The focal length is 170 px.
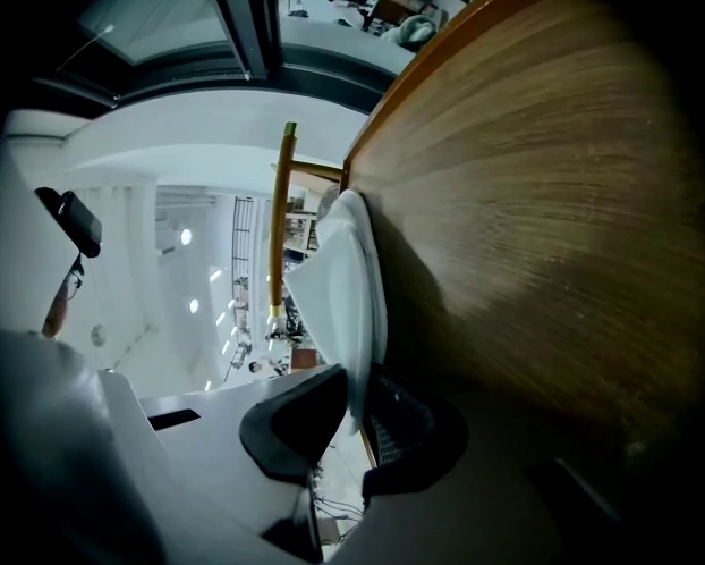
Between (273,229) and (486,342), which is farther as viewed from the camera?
(273,229)

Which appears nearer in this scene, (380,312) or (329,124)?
(380,312)

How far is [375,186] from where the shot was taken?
15.8 centimetres

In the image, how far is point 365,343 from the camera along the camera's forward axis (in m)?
0.10

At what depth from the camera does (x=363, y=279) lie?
119 millimetres

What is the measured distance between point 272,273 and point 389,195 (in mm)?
267

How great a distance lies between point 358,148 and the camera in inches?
8.22

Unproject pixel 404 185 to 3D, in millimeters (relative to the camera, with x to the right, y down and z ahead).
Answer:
(40, -76, 120)

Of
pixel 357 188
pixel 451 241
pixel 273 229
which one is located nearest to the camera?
pixel 451 241

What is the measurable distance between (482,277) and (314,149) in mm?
723

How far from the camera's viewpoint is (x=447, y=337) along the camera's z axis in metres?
0.09

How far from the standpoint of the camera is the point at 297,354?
2.17 m

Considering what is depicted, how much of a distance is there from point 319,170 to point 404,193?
232 mm

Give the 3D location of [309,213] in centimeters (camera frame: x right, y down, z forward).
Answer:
(-46.3, -74.7, 176.6)

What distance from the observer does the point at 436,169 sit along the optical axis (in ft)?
0.26

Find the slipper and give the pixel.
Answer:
(343,288)

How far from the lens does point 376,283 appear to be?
4.81 inches

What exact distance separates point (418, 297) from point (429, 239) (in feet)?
0.13
